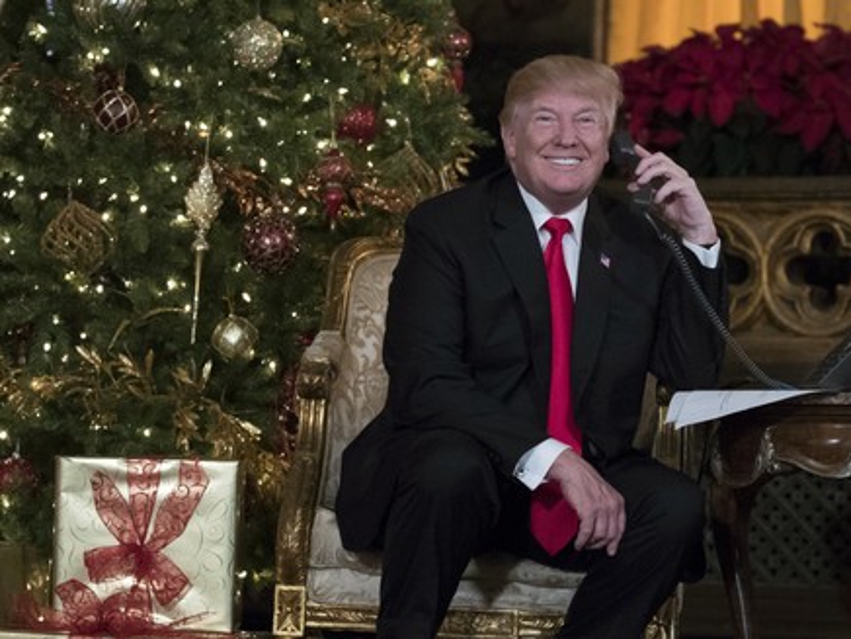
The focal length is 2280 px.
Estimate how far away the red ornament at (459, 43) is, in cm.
661.7
